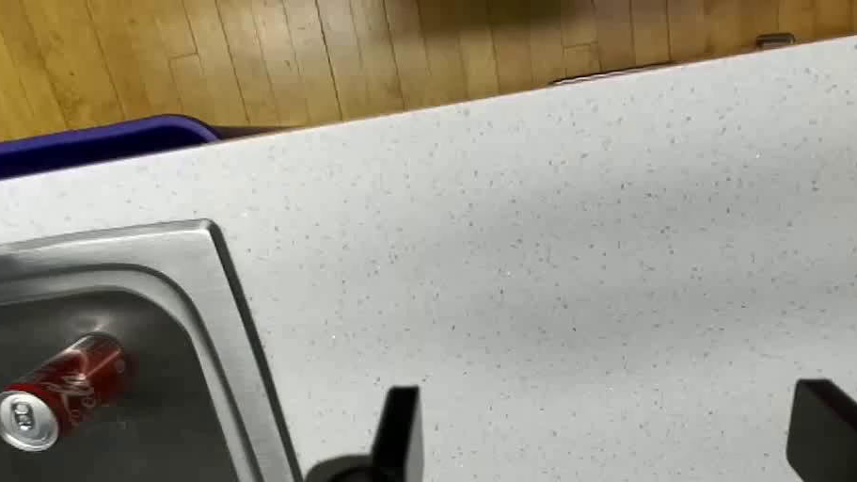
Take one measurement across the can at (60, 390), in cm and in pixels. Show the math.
Actual size ≈ 5.7 cm
Edges: (42, 363), (81, 422)
Apparent size = sqrt((81 - 42)^2 + (422 - 363)^2) = 71 px
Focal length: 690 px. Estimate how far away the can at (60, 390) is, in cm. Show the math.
Depth = focal length * actual size / apparent size = 690 * 5.7 / 71 = 55.4 cm
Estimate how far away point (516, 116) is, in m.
0.39
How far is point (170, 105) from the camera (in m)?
1.28
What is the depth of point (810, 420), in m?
0.15
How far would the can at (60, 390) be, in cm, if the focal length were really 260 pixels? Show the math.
Depth = focal length * actual size / apparent size = 260 * 5.7 / 71 = 20.9 cm
